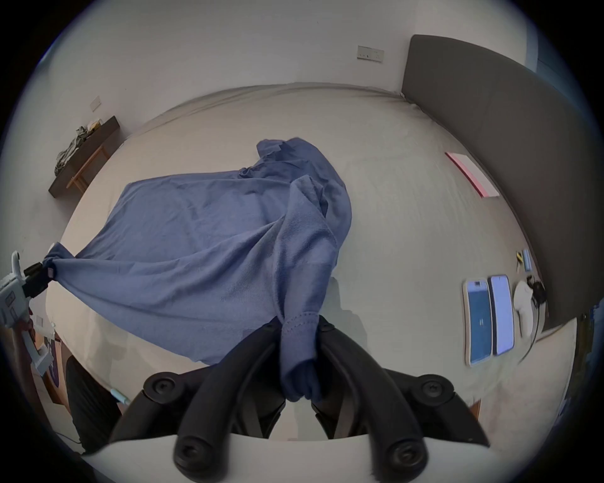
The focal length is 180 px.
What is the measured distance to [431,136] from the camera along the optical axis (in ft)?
1.602

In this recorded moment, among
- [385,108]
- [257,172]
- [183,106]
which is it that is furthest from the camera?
[183,106]

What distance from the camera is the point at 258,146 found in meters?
0.383

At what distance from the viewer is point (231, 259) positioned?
0.233 metres

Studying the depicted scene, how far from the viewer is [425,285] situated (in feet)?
0.763

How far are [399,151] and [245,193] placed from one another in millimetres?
418

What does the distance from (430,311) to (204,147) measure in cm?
66.8

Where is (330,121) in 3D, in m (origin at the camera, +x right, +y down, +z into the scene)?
(0.094, -0.394, 0.494)

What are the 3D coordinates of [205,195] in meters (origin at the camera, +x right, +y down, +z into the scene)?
(-0.192, -0.092, 0.315)

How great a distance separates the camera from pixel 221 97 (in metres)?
0.760

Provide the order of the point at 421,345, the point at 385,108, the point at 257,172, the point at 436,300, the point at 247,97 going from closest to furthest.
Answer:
the point at 421,345
the point at 436,300
the point at 257,172
the point at 385,108
the point at 247,97

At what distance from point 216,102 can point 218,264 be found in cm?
101.1

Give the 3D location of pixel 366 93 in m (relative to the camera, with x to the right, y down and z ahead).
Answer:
(0.359, -0.824, 0.727)

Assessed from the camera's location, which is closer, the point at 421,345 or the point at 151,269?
the point at 421,345

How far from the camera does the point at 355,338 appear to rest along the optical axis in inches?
8.03

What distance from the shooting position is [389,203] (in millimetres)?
312

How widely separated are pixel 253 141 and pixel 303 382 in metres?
0.525

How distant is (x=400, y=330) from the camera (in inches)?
8.05

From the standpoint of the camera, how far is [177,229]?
0.277m

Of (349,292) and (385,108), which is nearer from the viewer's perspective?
(349,292)

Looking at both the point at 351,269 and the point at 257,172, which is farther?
the point at 257,172

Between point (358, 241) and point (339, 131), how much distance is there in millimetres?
373

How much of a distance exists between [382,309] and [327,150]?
14.51 inches
